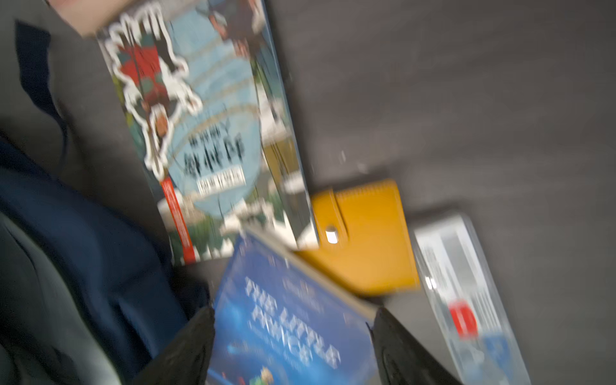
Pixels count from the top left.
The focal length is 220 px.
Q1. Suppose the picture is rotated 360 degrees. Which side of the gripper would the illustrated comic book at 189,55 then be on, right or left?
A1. left

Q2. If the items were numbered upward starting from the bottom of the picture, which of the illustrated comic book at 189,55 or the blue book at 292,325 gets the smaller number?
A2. the blue book

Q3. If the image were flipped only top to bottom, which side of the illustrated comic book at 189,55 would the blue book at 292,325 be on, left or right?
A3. right

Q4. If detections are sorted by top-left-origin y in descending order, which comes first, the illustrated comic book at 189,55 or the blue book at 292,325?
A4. the blue book

